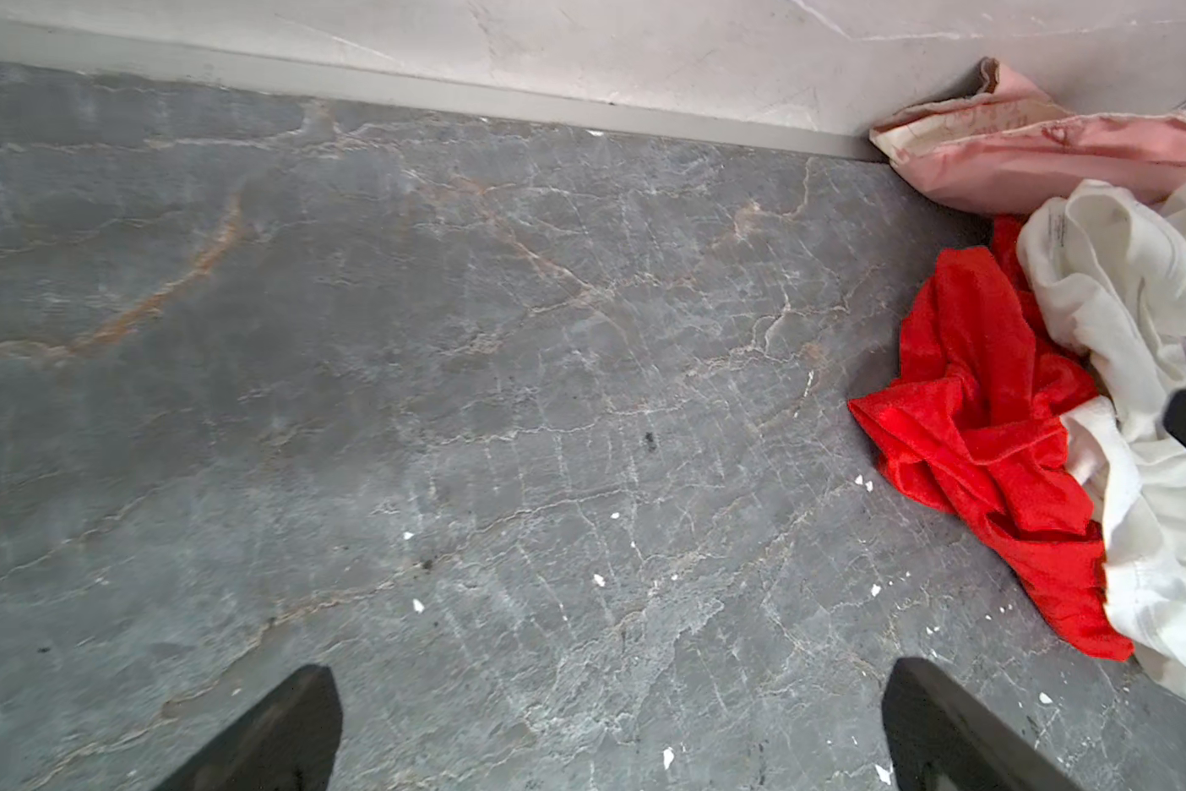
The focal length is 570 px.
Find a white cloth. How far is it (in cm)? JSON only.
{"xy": [1131, 273], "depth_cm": 31.8}
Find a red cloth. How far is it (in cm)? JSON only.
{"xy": [967, 432], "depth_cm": 30.2}
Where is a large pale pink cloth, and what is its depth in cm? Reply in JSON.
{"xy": [996, 154], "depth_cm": 39.6}
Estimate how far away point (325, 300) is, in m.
0.236
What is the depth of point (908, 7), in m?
0.382
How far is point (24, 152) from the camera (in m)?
0.211
